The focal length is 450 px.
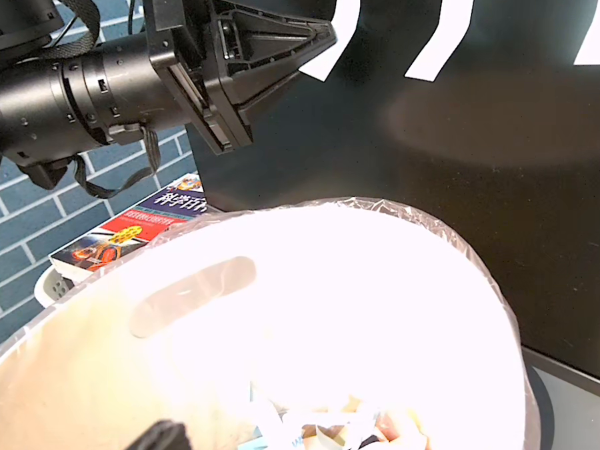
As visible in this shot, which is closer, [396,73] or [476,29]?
[476,29]

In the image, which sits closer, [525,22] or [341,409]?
[525,22]

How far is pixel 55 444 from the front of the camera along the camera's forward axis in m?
0.30

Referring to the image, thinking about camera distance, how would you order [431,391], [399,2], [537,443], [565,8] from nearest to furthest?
[537,443] → [565,8] → [399,2] → [431,391]

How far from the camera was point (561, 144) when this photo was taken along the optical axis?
235mm

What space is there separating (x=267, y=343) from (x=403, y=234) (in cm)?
15.3

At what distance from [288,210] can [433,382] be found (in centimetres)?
16.0

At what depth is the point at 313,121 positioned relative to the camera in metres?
0.37

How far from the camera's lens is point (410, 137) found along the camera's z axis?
1.018 ft

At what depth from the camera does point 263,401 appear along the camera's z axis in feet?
1.31

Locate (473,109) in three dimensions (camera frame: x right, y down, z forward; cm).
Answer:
(11.0, -6.9, 26.5)

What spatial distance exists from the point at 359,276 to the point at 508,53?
178mm

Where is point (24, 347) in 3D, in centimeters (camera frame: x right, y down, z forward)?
(-14.2, 5.8, 28.2)

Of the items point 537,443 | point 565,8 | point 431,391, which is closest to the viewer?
point 537,443

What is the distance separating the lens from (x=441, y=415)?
33.8 cm

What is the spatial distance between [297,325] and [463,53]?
23.3 centimetres

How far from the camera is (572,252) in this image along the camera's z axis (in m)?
0.26

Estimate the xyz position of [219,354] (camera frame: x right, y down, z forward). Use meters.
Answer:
(-0.056, 0.090, 0.375)

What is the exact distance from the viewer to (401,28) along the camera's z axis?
10.76 inches

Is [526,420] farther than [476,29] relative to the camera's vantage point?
No

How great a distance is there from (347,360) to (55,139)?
0.25m

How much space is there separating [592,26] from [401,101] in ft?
0.43

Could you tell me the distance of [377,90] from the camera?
31.1cm
